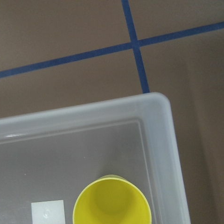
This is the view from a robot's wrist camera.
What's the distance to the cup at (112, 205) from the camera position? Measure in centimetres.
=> Approximately 28 centimetres
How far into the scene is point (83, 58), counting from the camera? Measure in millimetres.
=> Approximately 314 millimetres
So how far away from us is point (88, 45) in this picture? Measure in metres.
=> Approximately 0.32 metres
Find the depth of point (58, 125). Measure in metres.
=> Approximately 0.30 metres
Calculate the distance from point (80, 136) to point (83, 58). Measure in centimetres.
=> Approximately 11 centimetres
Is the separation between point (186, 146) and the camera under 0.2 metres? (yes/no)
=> No
